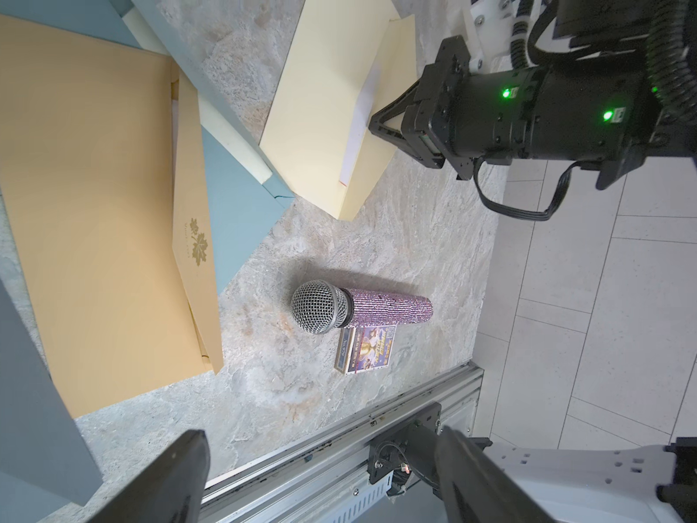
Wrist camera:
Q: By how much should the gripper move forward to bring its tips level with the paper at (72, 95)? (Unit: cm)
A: About 13.0 cm
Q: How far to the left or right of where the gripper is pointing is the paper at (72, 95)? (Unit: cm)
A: Left 14.3 cm
